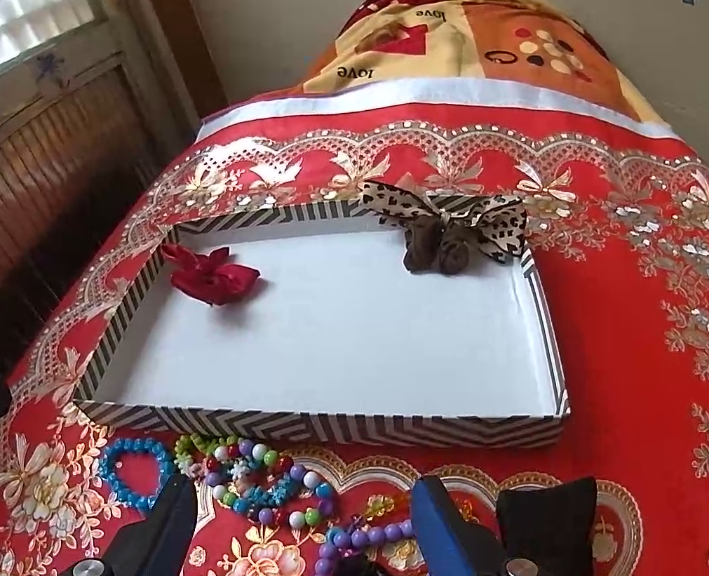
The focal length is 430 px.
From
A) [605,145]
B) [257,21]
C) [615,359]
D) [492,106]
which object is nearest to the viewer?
[615,359]

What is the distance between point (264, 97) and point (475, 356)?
1.674ft

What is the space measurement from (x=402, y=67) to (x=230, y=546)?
1.982 feet

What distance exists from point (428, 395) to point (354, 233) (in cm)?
19.1

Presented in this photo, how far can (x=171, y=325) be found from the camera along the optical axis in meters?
0.352

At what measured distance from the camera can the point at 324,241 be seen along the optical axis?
40.6cm

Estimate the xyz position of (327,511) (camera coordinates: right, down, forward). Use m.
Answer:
(-0.013, 0.121, 0.214)

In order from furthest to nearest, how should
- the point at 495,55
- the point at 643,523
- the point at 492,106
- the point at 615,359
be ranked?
the point at 495,55 → the point at 492,106 → the point at 615,359 → the point at 643,523

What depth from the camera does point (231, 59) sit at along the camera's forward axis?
0.858 metres

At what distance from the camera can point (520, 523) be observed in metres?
0.180

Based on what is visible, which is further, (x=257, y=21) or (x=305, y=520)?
(x=257, y=21)

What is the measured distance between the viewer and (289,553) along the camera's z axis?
20.3 cm

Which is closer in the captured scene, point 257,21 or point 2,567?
point 2,567

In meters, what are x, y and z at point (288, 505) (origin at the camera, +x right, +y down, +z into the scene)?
(-0.036, 0.125, 0.225)

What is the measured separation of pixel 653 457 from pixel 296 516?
0.744 ft

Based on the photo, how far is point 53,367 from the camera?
0.347 meters

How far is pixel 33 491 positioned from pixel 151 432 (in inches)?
4.83

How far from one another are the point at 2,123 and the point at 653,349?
772 millimetres

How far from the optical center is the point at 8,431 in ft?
0.968

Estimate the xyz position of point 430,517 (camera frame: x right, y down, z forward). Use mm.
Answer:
(20, 54, 93)

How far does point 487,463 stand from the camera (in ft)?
0.751

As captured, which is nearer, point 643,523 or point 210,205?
point 643,523

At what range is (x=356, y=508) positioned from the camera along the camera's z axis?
219 mm
